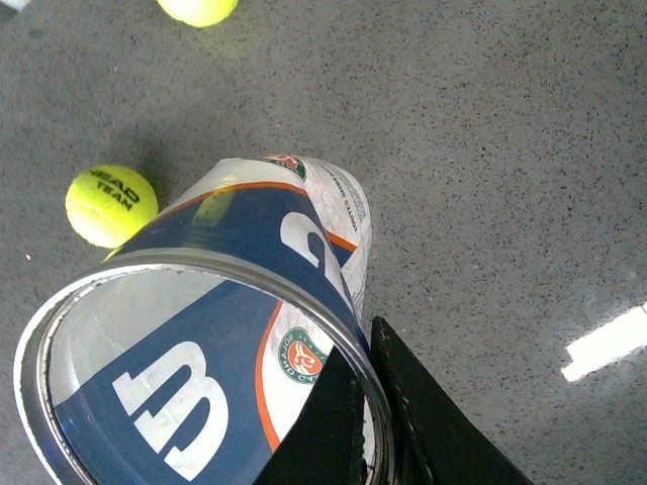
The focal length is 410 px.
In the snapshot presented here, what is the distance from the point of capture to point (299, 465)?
0.057m

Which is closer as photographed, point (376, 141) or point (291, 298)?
point (291, 298)

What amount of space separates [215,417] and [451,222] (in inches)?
9.79

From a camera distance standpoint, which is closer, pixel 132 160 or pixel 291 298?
pixel 291 298

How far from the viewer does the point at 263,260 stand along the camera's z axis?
0.076 meters

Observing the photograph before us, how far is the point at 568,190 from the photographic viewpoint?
11.92 inches

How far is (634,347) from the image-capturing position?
0.305 meters

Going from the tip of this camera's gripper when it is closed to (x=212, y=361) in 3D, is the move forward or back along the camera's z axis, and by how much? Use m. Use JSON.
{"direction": "forward", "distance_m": 0.024}

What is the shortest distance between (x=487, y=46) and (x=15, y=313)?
481 mm

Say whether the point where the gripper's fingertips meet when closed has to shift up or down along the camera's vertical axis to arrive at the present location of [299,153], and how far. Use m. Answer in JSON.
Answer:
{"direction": "up", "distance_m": 0.100}

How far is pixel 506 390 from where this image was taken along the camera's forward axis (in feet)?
1.052

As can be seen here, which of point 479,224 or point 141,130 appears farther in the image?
point 141,130

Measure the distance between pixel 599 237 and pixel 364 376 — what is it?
0.998 feet

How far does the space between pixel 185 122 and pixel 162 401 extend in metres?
0.289

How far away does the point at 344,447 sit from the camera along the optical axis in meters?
0.061

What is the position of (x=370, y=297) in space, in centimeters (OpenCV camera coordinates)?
(3.9, 4.0, 33.0)

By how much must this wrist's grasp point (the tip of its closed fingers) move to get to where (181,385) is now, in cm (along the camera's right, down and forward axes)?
(-5.1, 1.9, 1.7)

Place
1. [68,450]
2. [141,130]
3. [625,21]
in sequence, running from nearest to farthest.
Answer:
[68,450] < [625,21] < [141,130]

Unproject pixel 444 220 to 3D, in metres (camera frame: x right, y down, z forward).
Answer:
(0.096, -0.022, 0.318)

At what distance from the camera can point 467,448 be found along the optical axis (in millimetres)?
61

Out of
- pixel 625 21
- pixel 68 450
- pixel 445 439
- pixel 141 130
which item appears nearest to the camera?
pixel 445 439

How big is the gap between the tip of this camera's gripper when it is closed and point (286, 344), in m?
0.039

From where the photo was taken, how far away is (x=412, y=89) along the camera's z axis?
1.037 ft

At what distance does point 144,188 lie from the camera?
0.326 metres

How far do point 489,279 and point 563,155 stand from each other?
0.355 feet

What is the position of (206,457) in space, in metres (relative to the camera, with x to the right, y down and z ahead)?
(-0.033, 0.059, 0.113)
